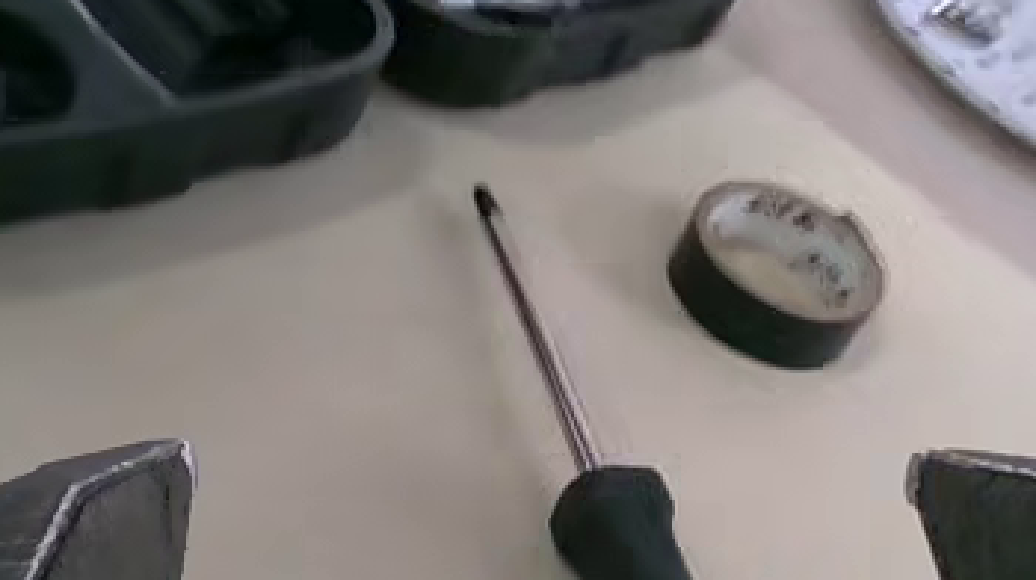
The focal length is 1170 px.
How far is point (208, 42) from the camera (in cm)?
27.9
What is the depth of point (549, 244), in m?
0.294
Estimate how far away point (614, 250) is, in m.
0.300
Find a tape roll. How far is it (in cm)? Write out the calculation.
Position in the image: (777, 273)
Endpoints: (682, 238), (869, 312)
Size in the image = √((869 - 682)² + (312 - 238)²) = 201 px
Physical size ≈ 4.9 cm
Distance from the camera = focal length × physical size / size in the image = 1170 × 4.9 / 201 = 28.5 cm
